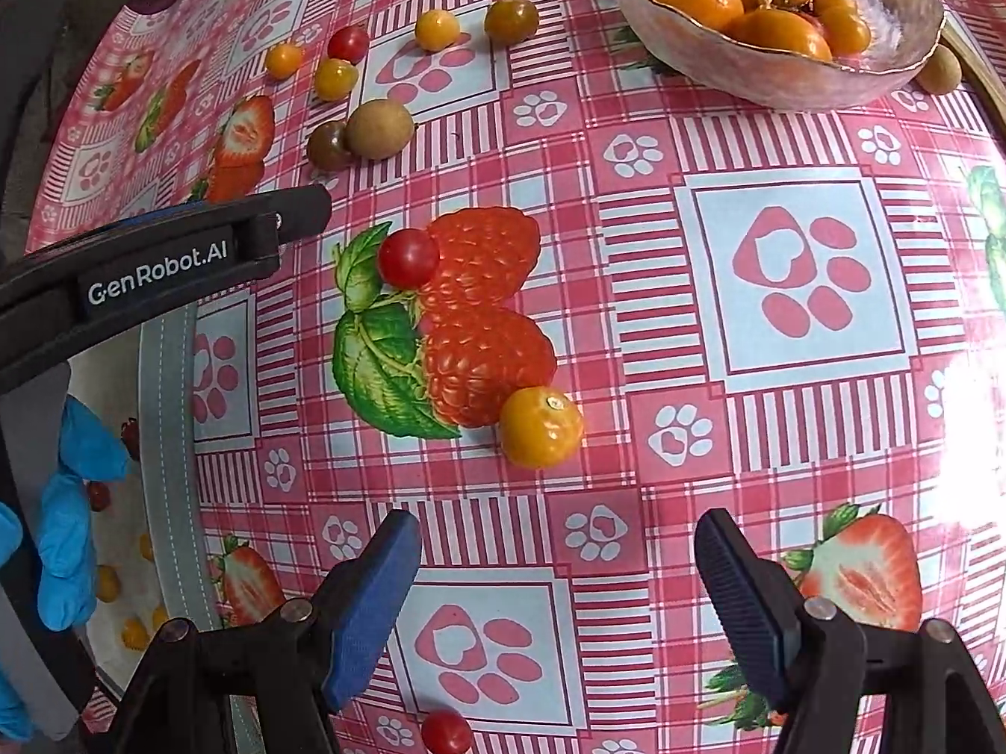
**Question:** With y measured upward from the image's bottom edge, which of the yellow tomato near x=542, y=427 or the red tomato near x=409, y=257 comes first when sorting by y descending?
(A) the yellow tomato
(B) the red tomato
**Answer:** (B)

**Question:** If someone viewed this photo upside down, would the yellow tomato near x=542, y=427 look lower than the red tomato near x=409, y=257 to them?
(A) yes
(B) no
**Answer:** (B)

**Question:** If each half of the frame held a separate inventory, which half's inventory, left or right, would contain the grey tray near x=166, y=457?
(A) right
(B) left
**Answer:** (B)

